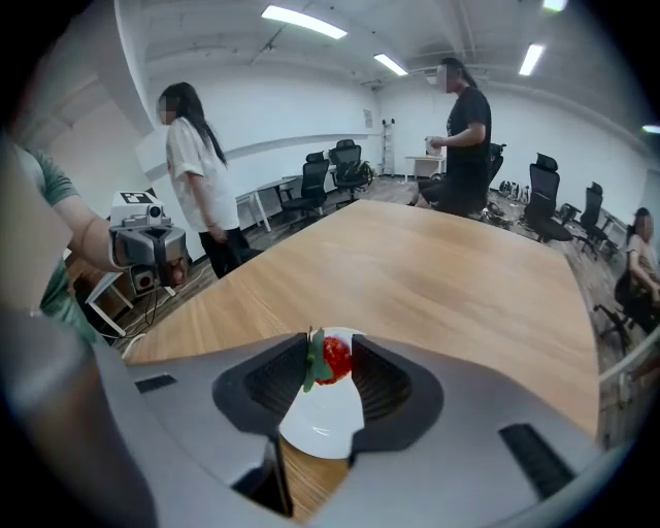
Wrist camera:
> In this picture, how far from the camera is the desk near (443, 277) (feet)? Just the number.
0.9
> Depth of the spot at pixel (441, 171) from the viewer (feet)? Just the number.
11.6
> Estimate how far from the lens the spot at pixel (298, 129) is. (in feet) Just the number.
8.6
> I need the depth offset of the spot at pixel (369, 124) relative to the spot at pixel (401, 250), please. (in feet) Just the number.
11.4
